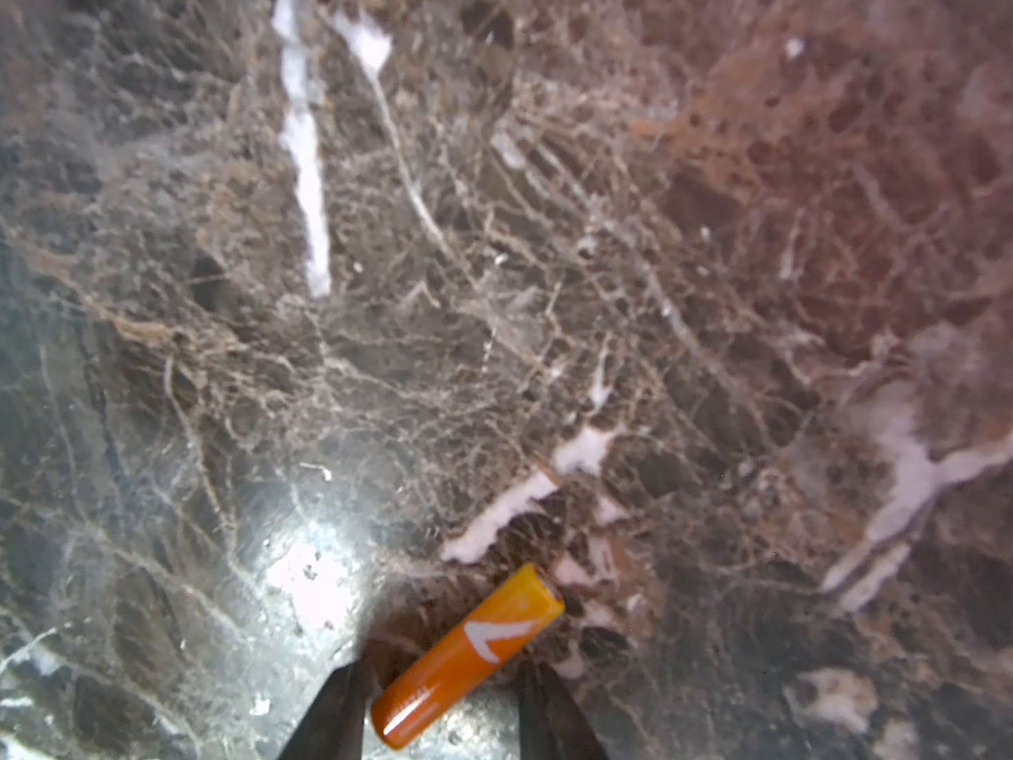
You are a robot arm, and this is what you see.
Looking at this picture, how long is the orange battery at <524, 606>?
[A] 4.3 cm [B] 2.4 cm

[A] 4.3 cm

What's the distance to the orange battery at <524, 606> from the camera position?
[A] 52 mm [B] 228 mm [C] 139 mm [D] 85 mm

[D] 85 mm

